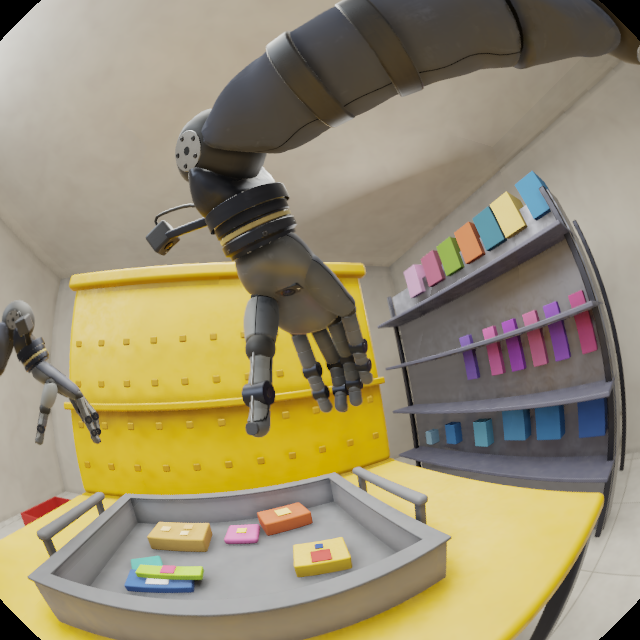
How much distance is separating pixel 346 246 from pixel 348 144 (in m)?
1.47

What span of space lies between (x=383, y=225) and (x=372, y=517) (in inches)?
103.71

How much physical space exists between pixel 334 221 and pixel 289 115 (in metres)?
2.44

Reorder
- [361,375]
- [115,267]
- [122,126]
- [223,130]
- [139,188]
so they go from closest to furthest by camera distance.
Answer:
[223,130] → [361,375] → [122,126] → [139,188] → [115,267]

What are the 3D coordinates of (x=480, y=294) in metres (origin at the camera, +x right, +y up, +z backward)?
(0.939, 0.149, -1.290)

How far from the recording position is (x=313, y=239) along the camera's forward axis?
2.66 m

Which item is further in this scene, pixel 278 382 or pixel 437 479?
pixel 278 382

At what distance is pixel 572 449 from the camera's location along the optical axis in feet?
2.22

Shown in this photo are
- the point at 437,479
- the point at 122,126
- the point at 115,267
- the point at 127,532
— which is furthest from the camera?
the point at 115,267

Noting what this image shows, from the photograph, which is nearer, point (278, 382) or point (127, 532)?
point (127, 532)

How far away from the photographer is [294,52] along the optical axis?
2.96 inches

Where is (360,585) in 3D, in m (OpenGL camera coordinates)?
(0.049, -0.324, -0.188)

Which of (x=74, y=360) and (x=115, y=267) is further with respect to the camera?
(x=115, y=267)

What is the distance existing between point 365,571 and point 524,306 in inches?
52.35

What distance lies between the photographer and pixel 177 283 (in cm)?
95.4

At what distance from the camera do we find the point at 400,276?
337.4 cm

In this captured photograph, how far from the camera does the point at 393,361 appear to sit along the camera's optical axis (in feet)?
10.36

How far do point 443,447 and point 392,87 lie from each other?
2.01 metres

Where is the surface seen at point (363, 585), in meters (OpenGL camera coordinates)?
(0.055, -0.333, -0.193)

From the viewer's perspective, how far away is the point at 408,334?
6.439 feet

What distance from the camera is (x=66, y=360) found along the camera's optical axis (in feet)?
6.09

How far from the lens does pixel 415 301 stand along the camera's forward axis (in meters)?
1.86

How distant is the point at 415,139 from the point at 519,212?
968 mm
